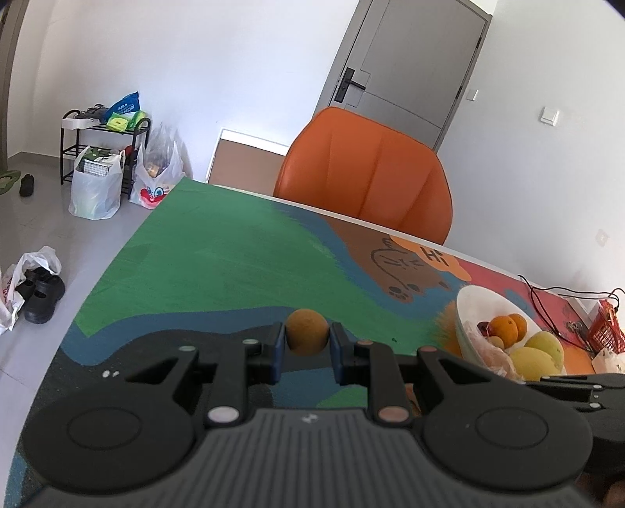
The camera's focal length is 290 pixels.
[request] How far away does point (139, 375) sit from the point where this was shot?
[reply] 3.0 inches
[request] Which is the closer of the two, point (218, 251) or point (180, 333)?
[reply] Point (180, 333)
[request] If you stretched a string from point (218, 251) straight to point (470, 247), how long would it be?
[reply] 54.9 inches
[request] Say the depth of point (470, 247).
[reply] 52.3 inches
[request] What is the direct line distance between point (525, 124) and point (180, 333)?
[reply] 62.7 inches
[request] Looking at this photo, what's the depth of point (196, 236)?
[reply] 11.4 inches
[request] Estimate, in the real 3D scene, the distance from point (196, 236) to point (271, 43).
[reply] 63.4 inches
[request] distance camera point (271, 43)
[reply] 52.1 inches
